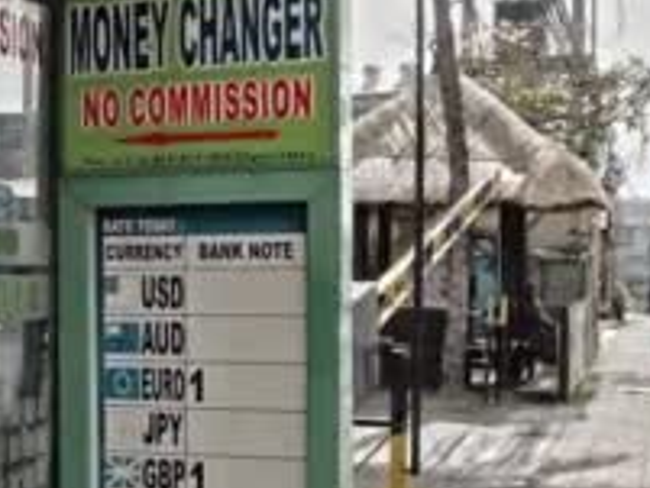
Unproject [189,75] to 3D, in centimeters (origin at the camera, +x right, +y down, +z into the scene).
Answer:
(-51, -63, 541)

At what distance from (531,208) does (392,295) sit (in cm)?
541

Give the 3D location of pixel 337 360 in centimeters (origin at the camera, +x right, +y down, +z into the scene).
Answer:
(4, 43, 537)

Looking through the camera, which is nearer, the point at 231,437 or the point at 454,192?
the point at 231,437

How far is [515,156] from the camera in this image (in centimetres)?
1718

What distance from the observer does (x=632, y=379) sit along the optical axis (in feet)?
69.9

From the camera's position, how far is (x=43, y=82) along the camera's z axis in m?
5.61

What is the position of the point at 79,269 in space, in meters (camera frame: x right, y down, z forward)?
(-0.96, 0.10, 5.57)

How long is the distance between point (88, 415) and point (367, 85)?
24.9 meters

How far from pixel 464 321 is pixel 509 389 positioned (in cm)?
95

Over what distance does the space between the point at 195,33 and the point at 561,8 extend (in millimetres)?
25617

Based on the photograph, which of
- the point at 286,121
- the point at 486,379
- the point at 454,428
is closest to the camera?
the point at 286,121

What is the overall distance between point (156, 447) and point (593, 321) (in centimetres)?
1829

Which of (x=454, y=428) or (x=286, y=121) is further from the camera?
(x=454, y=428)

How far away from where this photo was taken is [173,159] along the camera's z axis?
5.43 metres

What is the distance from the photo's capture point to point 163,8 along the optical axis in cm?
547

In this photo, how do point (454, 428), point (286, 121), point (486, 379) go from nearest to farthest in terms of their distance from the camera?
point (286, 121) < point (454, 428) < point (486, 379)

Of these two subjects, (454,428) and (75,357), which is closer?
(75,357)

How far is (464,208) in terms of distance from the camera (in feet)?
48.3

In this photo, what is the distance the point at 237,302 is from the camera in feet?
17.9

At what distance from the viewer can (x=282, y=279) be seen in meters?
5.43

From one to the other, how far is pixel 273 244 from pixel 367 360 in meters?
3.94

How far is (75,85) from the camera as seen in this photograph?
218 inches
